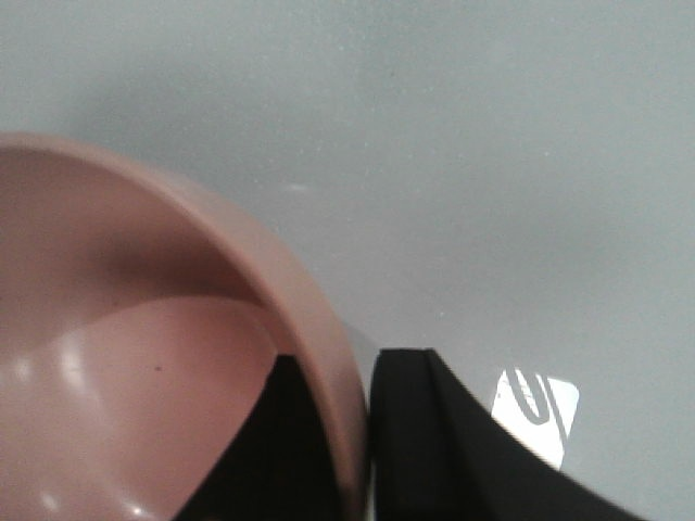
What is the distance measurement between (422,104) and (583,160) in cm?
5.5

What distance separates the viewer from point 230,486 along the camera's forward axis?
0.071 meters

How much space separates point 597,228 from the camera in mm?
174

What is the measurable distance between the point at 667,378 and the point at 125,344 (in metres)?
0.169

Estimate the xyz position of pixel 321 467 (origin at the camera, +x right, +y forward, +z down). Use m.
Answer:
(-0.003, 0.081, 0.033)

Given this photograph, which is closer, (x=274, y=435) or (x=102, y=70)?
(x=274, y=435)

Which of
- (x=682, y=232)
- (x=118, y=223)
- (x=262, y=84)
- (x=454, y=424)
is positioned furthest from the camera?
(x=262, y=84)

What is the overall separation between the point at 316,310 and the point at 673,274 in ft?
0.373

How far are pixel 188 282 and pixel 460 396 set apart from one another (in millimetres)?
90

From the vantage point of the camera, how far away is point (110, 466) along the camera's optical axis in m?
0.155

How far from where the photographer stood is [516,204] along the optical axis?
17.8 cm

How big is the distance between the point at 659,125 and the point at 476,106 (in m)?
0.057

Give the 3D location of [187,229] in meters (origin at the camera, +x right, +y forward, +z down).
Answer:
(-0.041, 0.141, -0.005)

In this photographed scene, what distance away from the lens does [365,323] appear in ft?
0.615

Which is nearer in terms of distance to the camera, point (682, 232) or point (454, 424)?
point (454, 424)

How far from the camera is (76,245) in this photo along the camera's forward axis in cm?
14.5

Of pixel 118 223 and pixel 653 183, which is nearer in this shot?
pixel 118 223

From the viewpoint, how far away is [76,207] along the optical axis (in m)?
0.137

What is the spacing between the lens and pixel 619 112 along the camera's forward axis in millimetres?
172

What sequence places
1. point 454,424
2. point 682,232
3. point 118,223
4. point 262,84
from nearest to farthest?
point 454,424, point 118,223, point 682,232, point 262,84

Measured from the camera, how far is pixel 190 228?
140 millimetres

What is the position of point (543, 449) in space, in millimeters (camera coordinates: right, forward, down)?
(66, 179, 67)

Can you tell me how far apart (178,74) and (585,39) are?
140 mm
